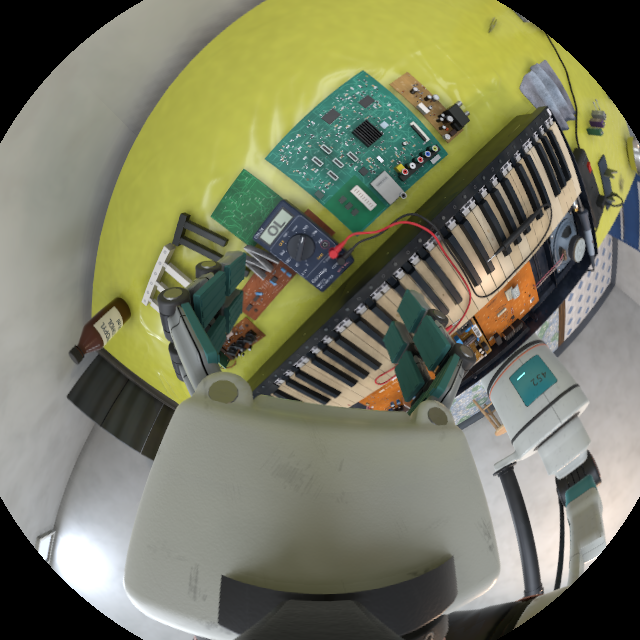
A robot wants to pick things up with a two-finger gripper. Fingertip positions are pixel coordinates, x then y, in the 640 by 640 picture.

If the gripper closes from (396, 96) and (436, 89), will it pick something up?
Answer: Yes

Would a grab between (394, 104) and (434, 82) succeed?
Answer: Yes

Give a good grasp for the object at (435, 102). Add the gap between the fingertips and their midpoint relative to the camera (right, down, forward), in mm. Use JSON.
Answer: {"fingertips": [[416, 115], [442, 96]], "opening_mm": 62, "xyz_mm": [146, -285, 165]}

